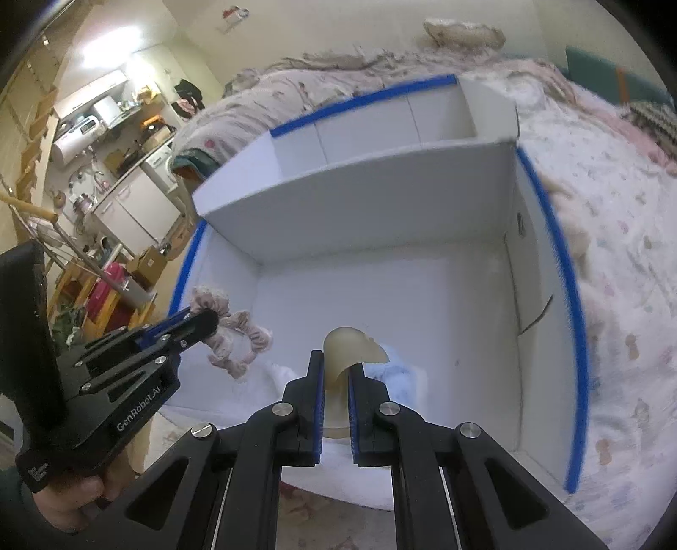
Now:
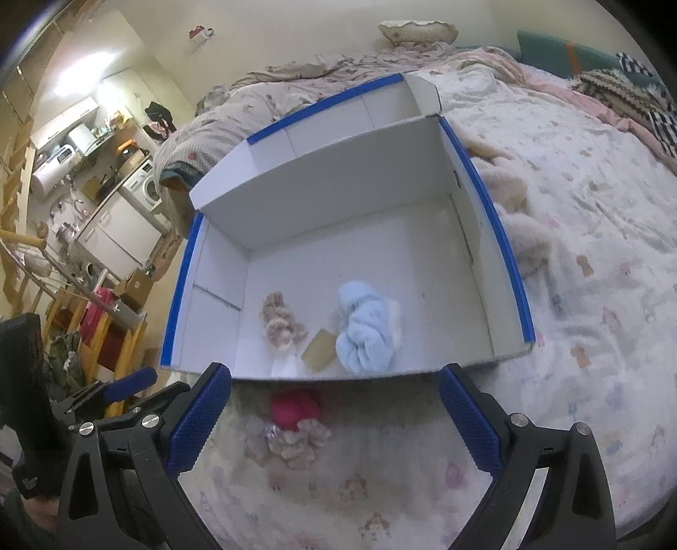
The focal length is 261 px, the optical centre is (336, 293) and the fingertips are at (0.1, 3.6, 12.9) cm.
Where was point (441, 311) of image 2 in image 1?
[473, 385]
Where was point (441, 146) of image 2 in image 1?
[512, 183]
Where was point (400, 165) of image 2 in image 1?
[454, 196]
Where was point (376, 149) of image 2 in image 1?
[428, 173]
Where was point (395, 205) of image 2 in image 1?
[436, 237]
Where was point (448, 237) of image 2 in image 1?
[496, 293]
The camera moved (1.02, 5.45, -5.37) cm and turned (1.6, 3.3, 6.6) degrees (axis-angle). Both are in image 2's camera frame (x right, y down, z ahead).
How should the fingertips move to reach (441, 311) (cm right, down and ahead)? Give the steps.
Match in image 1: (473, 385)
Lens distortion: too large to triangulate
Depth by eye ≈ 25.6 cm
Right of the camera ≈ 10.9 cm
Down from the camera ≈ 1.8 cm
From the fingertips = (right, down, depth) - fingertips = (10.9, 1.8, 25.6) - (0.1, 3.6, 12.9) = (10.8, -1.8, 12.7) cm
Between the fingers? no
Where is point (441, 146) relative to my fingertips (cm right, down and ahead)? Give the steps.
Match in image 1: (512, 183)
Lens distortion: too large to triangulate
Depth by eye ≈ 23.5 cm
Right of the camera ≈ 11.4 cm
Down from the camera ≈ -16.1 cm
From the fingertips = (right, down, depth) - fingertips = (11.4, -16.1, 23.5) - (0.1, 3.6, 12.9) = (11.3, -19.7, 10.6) cm
Between the fingers? no
